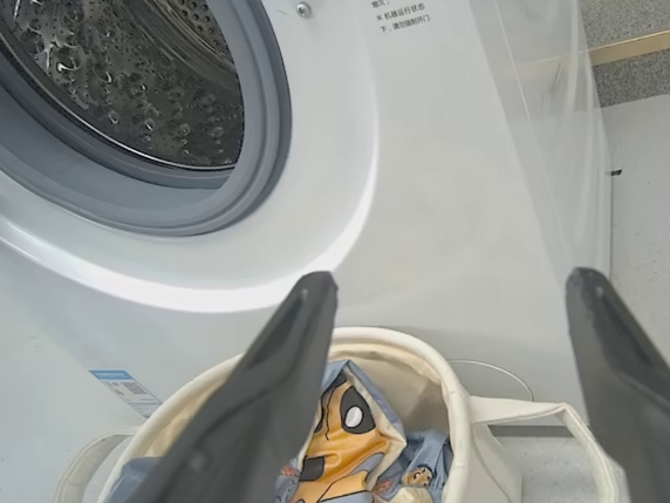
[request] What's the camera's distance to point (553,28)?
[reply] 49.4 cm
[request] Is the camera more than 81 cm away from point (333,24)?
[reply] no
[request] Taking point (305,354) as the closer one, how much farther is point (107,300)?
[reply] 55.4 cm
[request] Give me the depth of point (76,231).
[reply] 61.2 cm
